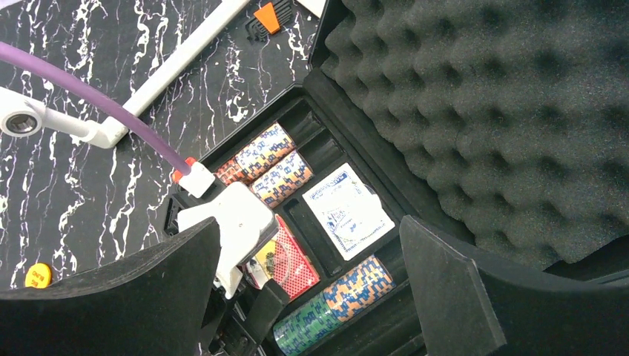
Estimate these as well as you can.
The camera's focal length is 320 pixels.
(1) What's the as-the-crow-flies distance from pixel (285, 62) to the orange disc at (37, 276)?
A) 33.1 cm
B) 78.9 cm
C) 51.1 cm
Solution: C
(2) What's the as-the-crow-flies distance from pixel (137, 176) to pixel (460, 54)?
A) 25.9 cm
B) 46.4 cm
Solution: B
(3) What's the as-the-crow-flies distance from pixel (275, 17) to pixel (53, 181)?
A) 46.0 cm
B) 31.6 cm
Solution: A
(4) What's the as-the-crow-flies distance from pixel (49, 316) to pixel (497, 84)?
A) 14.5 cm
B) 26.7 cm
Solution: B
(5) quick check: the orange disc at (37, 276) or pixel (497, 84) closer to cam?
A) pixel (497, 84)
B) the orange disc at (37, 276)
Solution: A
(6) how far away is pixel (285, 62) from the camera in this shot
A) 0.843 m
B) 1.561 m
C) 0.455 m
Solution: C
